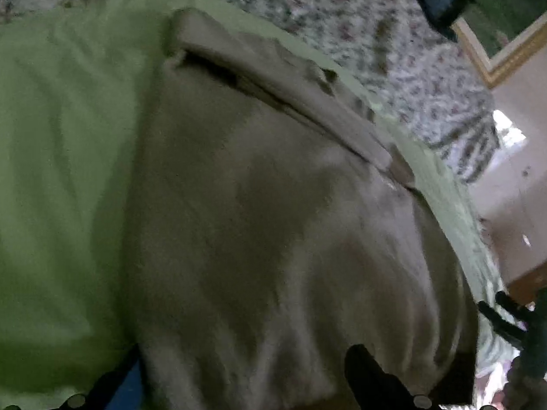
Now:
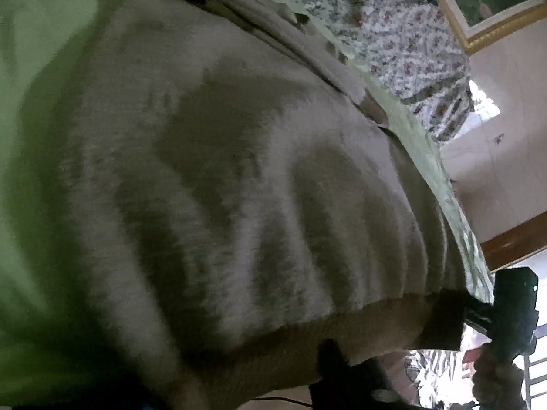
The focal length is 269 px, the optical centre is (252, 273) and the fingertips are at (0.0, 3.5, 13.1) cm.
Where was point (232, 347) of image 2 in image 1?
out of view
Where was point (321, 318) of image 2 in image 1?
[324, 399]
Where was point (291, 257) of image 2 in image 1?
[300, 360]
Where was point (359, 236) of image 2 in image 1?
[366, 329]
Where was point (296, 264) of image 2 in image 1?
[305, 364]
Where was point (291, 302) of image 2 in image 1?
[300, 389]
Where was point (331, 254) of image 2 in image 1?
[336, 349]
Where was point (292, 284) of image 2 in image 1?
[301, 378]
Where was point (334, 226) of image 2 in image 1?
[341, 327]
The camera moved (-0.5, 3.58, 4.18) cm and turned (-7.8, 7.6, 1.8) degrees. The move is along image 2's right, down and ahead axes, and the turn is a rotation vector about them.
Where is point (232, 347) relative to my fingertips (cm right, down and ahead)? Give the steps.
Match in image 1: out of view, so can't triangulate
Depth by eye ≈ 9.4 cm
Right of the camera = (x − centre x) × depth ÷ focal length = (232 − 252) × 9.4 ÷ 269 = -0.7 cm
Down from the camera = (y − centre y) × depth ÷ focal length = (347 − 273) × 9.4 ÷ 269 = 2.6 cm
From the fingertips = (right, down, depth) − fingertips = (-0.7, 2.6, 9.4) − (0.0, 3.5, 13.1) = (-0.7, -0.9, -3.7) cm
Between the fingers? maybe
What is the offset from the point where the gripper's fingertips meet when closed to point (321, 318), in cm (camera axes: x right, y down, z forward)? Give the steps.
Match in image 1: (324, 399)
Lens distortion: too large to triangulate
Depth by eye ≈ 12.4 cm
Right of the camera = (x − centre x) × depth ÷ focal length = (321 − 252) × 12.4 ÷ 269 = 3.2 cm
Down from the camera = (y − centre y) × depth ÷ focal length = (318 − 273) × 12.4 ÷ 269 = 2.1 cm
From the fingertips = (right, down, depth) − fingertips = (3.2, 2.1, 12.4) − (0.0, 3.5, 13.1) = (3.2, -1.4, -0.7) cm
Between the fingers? maybe
